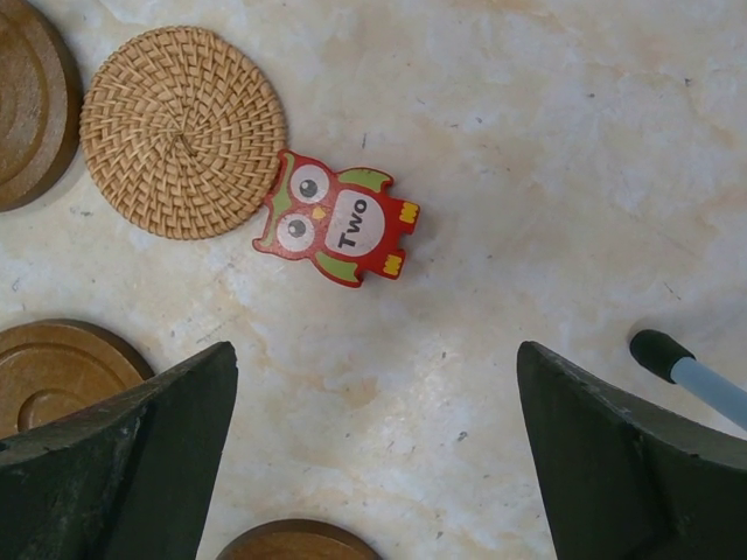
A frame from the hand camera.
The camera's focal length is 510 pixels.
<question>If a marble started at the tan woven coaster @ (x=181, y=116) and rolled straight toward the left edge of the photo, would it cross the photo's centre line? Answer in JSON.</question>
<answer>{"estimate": "no"}</answer>
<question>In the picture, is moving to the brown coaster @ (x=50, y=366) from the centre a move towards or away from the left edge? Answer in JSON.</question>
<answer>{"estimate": "towards"}</answer>
